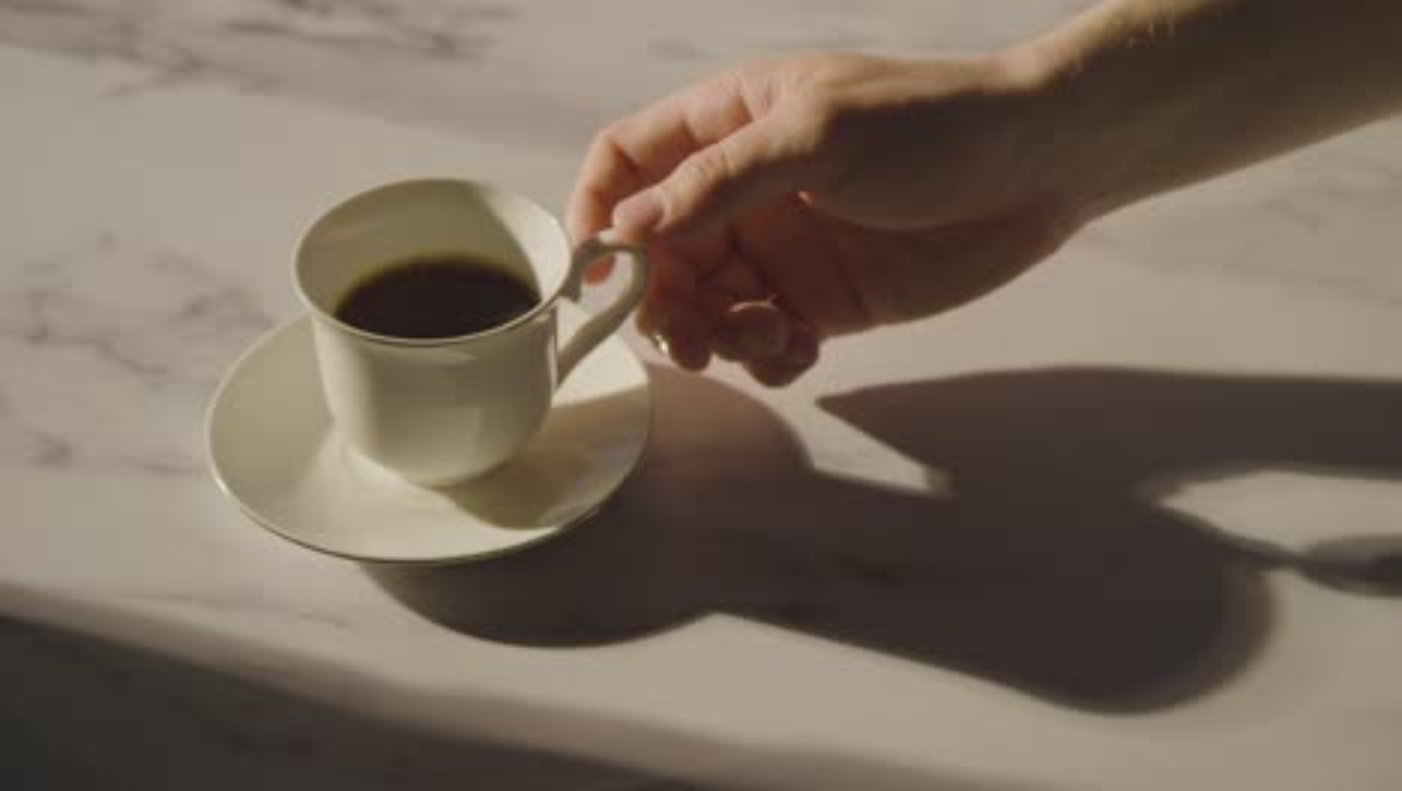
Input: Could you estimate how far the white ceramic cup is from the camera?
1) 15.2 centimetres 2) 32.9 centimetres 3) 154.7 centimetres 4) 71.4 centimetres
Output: 4) 71.4 centimetres
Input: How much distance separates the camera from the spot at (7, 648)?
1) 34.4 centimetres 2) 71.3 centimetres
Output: 2) 71.3 centimetres
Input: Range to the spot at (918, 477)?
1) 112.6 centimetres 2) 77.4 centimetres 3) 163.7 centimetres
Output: 2) 77.4 centimetres
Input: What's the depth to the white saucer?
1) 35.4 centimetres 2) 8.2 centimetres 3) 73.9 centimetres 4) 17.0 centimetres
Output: 3) 73.9 centimetres
